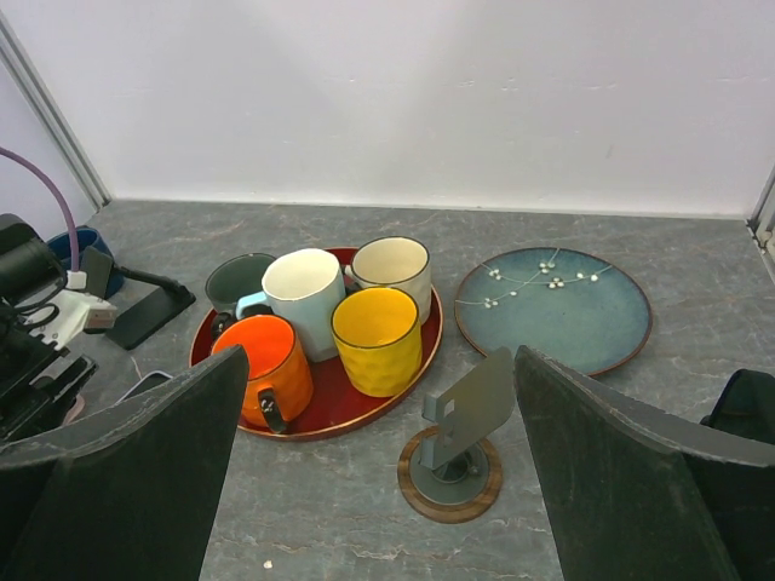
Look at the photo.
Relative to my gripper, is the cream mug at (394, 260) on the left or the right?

Right

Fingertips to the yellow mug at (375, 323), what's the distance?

14.3 inches

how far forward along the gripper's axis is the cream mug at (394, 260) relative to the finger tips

12.0 inches

